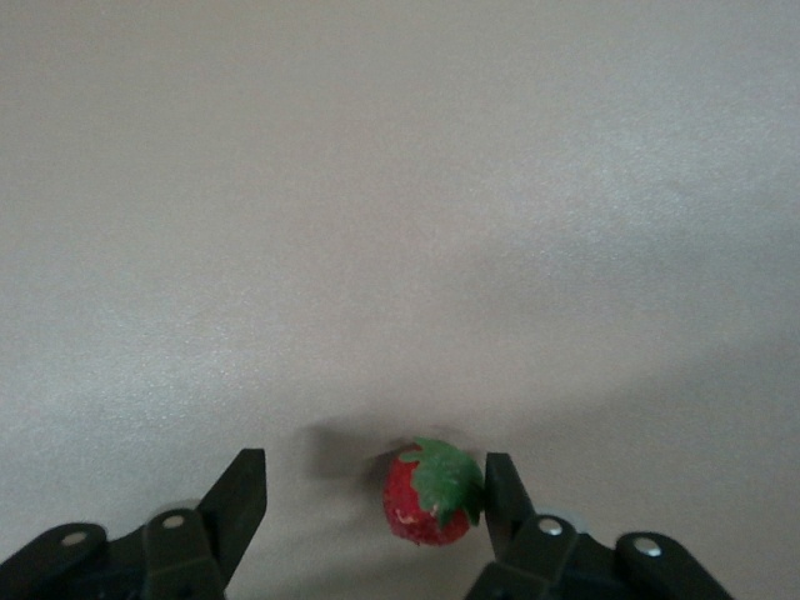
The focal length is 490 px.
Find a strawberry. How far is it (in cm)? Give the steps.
Pixel: (434, 481)
Opposite edges: (419, 544), (448, 443)
Size in pixels = √((448 - 419)² + (544 - 443)²) = 105 px
Real size ≈ 3.1 cm
Depth = focal length × real size / size in pixels = 490 × 3.1 / 105 = 14.5 cm
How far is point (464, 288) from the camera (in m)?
0.17
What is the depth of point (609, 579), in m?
0.10
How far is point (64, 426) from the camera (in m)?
0.18
